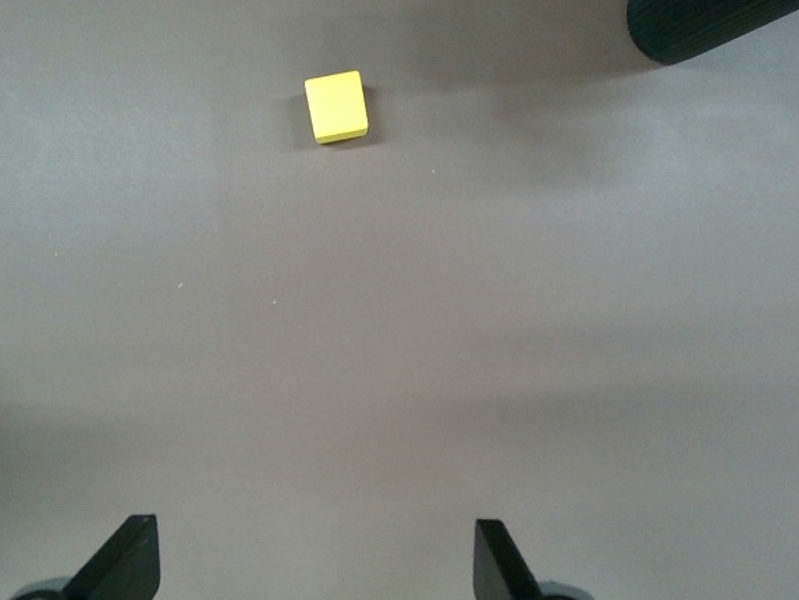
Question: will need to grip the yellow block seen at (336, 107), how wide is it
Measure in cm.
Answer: 5.0cm

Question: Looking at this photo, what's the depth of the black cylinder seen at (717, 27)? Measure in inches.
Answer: 16.9in

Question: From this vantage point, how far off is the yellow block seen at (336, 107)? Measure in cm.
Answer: 47.9cm

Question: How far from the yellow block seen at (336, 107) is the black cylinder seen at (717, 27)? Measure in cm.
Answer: 31.5cm

